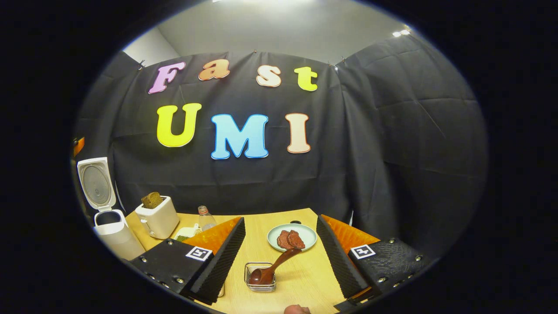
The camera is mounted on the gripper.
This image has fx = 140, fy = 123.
**Question:** Which of the spot at pixel column 362, row 125 and the spot at pixel column 307, row 205 is at the front, depth-wise? Tell me briefly.
**Answer:** Looks like the spot at pixel column 362, row 125.

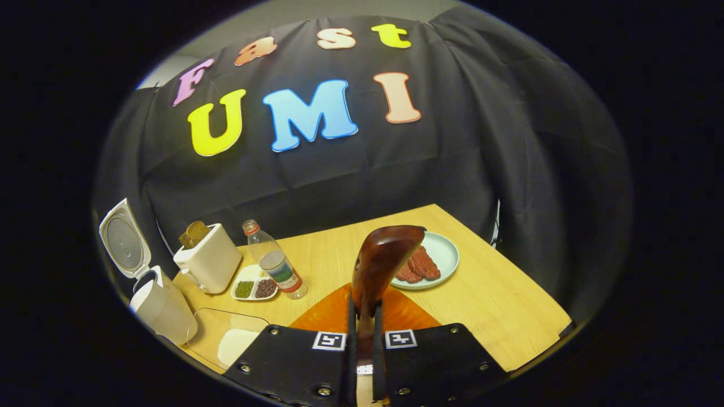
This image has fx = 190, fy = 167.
**Question:** Which of the bottle located at column 276, row 261 and the wooden spoon located at column 378, row 266 is at the front, depth-wise? Tell me briefly.
**Answer:** Looks like the wooden spoon.

